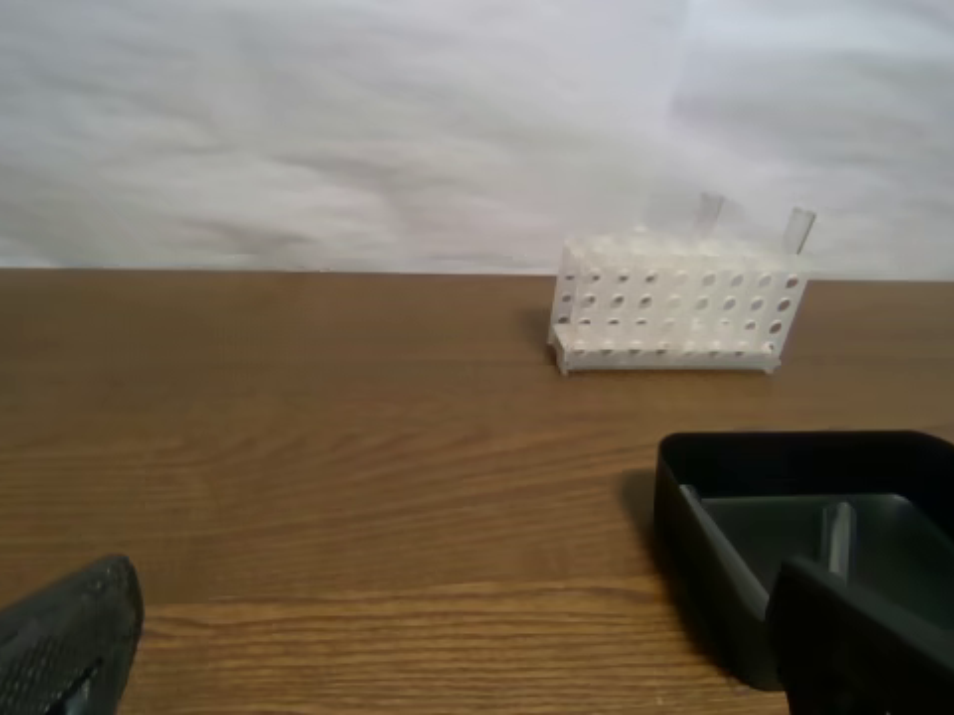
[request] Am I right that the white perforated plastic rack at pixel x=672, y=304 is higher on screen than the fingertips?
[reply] yes
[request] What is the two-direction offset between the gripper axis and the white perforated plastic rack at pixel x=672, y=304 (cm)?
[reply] right by 15.4 centimeters, down by 10.1 centimeters
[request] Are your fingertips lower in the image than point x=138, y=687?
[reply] no
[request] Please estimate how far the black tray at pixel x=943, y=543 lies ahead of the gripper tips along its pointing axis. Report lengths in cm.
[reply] 21.0 centimeters
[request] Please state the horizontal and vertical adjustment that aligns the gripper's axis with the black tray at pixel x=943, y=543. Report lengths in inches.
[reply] right by 10.6 inches, down by 6.9 inches
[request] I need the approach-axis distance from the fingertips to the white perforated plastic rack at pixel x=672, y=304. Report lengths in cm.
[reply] 38.0 centimeters
